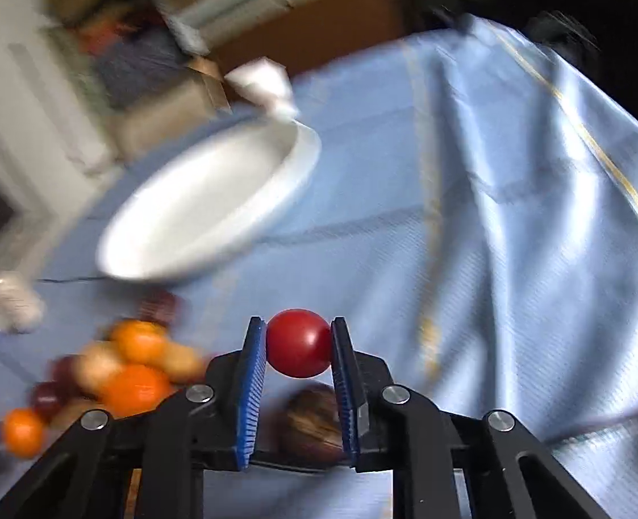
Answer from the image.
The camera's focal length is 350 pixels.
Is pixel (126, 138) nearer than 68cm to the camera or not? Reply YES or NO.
NO.

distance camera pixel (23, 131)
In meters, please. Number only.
1.058

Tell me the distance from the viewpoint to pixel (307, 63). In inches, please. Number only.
46.7

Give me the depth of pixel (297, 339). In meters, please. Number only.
0.127

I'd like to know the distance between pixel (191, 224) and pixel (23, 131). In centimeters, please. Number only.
145.1

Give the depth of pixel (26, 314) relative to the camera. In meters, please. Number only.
0.377

